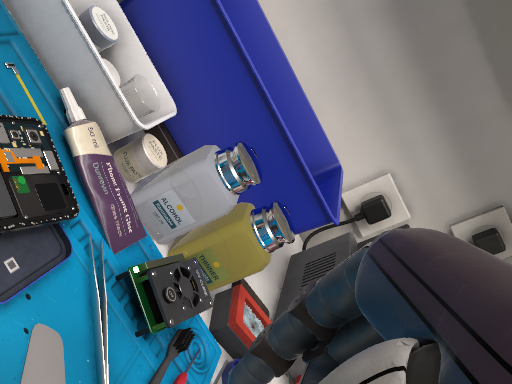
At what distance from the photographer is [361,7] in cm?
69.2

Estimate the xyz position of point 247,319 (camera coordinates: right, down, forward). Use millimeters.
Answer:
(-8, 119, 457)

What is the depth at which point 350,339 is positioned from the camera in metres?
0.136

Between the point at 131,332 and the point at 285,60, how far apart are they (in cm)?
40.5

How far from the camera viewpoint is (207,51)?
0.453 metres

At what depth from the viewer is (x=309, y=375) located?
0.442ft

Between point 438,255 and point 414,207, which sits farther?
point 414,207

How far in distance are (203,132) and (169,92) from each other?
0.050 m

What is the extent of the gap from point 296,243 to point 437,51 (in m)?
0.350

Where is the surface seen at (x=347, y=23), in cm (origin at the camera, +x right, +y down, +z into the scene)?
(13.1, -24.1, 70.3)

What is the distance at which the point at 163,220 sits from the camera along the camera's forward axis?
0.412 meters

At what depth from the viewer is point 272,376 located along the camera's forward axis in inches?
6.07

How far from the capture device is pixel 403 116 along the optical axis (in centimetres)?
73.2

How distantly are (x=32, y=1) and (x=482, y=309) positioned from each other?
1.284 feet

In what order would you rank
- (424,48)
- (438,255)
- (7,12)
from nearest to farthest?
(438,255) → (7,12) → (424,48)

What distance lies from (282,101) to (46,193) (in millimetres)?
391

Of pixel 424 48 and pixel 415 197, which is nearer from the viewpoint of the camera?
pixel 424 48

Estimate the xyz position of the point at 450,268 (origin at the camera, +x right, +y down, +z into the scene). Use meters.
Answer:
(0.034, 0.013, 0.085)

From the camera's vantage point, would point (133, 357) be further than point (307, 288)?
Yes

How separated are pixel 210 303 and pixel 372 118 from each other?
0.455 meters

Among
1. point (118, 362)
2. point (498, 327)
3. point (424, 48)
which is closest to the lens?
point (498, 327)

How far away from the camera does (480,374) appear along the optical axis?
0.061 m

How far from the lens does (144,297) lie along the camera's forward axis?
0.347 metres
